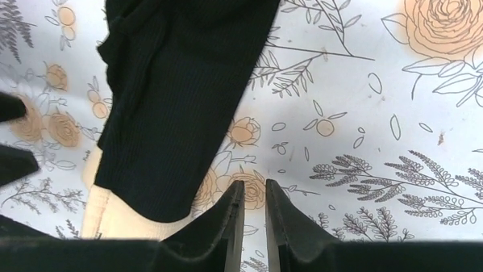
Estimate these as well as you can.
Along where the gripper points, the separation between its tips and the black fabric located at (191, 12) is 6.2 cm.
Taken left-right from the claw, the black fabric is located 3.0 cm to the left.
